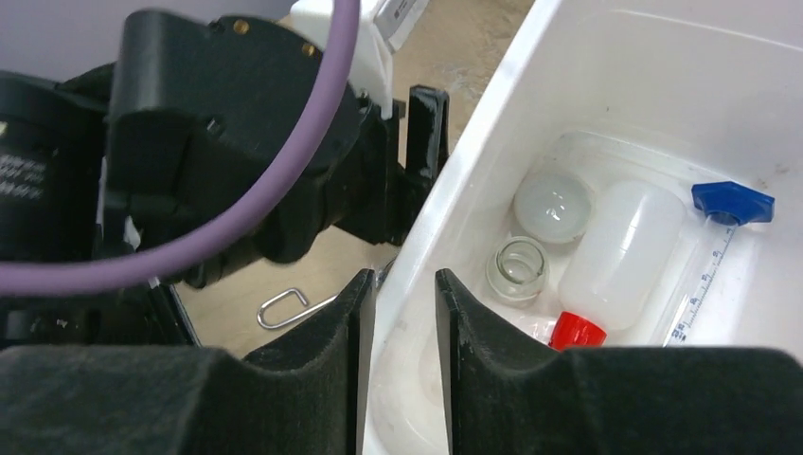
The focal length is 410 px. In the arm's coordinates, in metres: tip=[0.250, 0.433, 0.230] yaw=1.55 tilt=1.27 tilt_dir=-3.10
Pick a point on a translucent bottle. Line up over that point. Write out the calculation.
Translucent bottle: at (620, 250)
Going straight down, the gripper lands at: (425, 303)
Error right in the picture ≈ 0.128 m
Error up in the picture ≈ 0.056 m
Picture right, in the arm's axes = (cos(yaw), sin(yaw)) = (cos(1.55), sin(1.55)) = (0.021, 1.000)
Picture up, in the arm's axes = (-sin(yaw), cos(yaw)) = (-1.000, 0.021)
Move = error right · picture right + error up · picture up = 0.128 · (0.021, 1.000) + 0.056 · (-1.000, 0.021) = (-0.053, 0.129) m
Goal = tip + move = (0.250, 0.433) + (-0.053, 0.129) = (0.197, 0.562) m
Distance to move = √((-0.053)² + 0.129²) = 0.139 m
Lined up before the move (within 0.02 m)? 0.139 ≥ 0.02, so no
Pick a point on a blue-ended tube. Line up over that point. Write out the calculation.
Blue-ended tube: at (704, 261)
Going straight down, the gripper lands at: (425, 303)
Error right in the picture ≈ 0.199 m
Error up in the picture ≈ 0.053 m
Picture right, in the arm's axes = (cos(yaw), sin(yaw)) = (cos(1.55), sin(1.55)) = (0.021, 1.000)
Picture up, in the arm's axes = (-sin(yaw), cos(yaw)) = (-1.000, 0.021)
Move = error right · picture right + error up · picture up = 0.199 · (0.021, 1.000) + 0.053 · (-1.000, 0.021) = (-0.049, 0.200) m
Goal = tip + move = (0.250, 0.433) + (-0.049, 0.200) = (0.201, 0.633) m
Distance to move = √((-0.049)² + 0.200²) = 0.206 m
Lined up before the move (within 0.02 m)? 0.206 ≥ 0.02, so no
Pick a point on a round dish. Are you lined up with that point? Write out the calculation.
Round dish: at (552, 203)
Going straight down, the gripper lands at: (425, 303)
Error right in the picture ≈ 0.089 m
Error up in the picture ≈ 0.107 m
Picture right, in the arm's axes = (cos(yaw), sin(yaw)) = (cos(1.55), sin(1.55)) = (0.021, 1.000)
Picture up, in the arm's axes = (-sin(yaw), cos(yaw)) = (-1.000, 0.021)
Move = error right · picture right + error up · picture up = 0.089 · (0.021, 1.000) + 0.107 · (-1.000, 0.021) = (-0.105, 0.091) m
Goal = tip + move = (0.250, 0.433) + (-0.105, 0.091) = (0.145, 0.524) m
Distance to move = √((-0.105)² + 0.091²) = 0.139 m
Lined up (within 0.02 m)? 0.139 ≥ 0.02, so no
